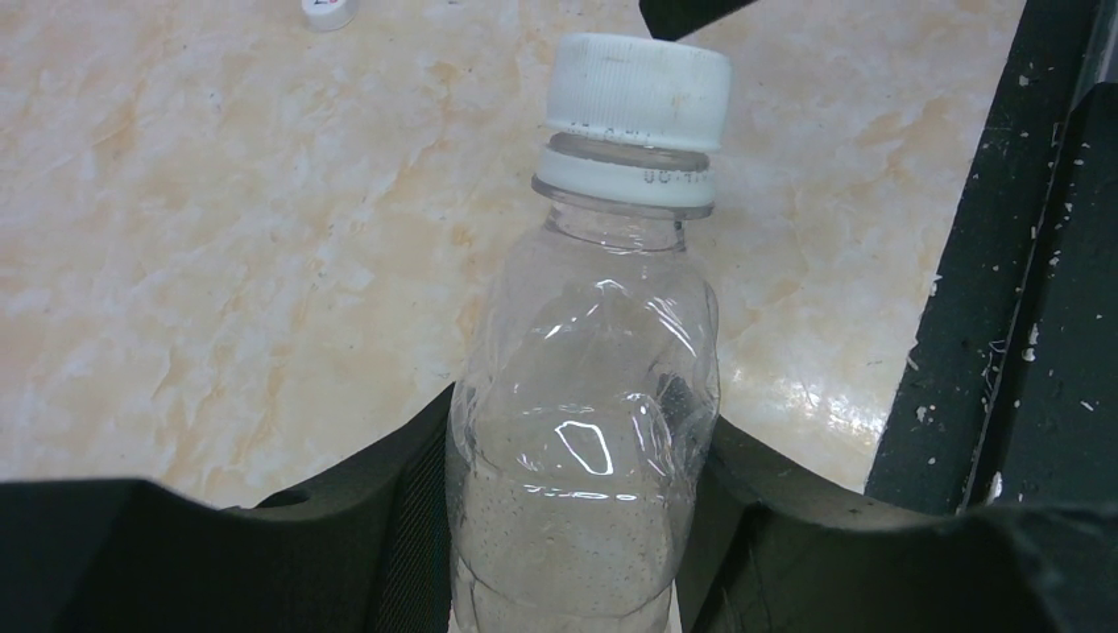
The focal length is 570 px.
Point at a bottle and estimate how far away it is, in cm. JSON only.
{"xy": [584, 409], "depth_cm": 9.0}
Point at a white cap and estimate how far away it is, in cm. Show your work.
Pixel: (638, 92)
Opposite edges: (552, 79), (726, 104)
Size in pixels = √((726 - 552)² + (104 - 79)²) = 176 px
True size ≈ 2.7 cm
Depth = focal length · true size / size in pixels = 570 · 2.7 / 176 = 8.7 cm
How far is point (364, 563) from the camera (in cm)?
6.6
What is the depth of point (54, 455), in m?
0.269
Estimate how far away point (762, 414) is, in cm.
23.5
